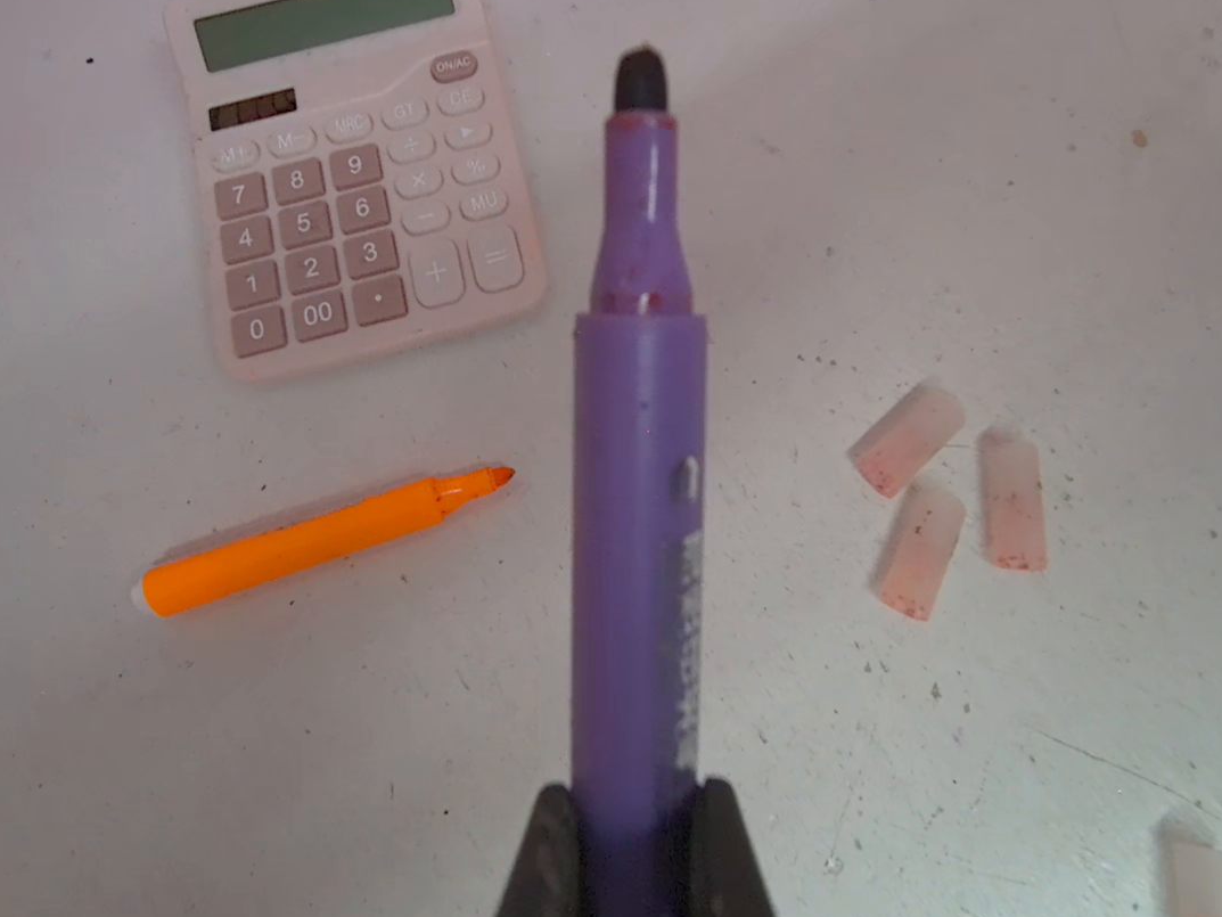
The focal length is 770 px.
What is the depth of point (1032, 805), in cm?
21.9
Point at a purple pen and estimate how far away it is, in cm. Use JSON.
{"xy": [638, 499], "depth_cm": 8.1}
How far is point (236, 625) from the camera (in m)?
0.247
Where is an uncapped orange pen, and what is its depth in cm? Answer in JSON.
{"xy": [325, 539], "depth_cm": 24.4}
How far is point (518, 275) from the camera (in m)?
0.272
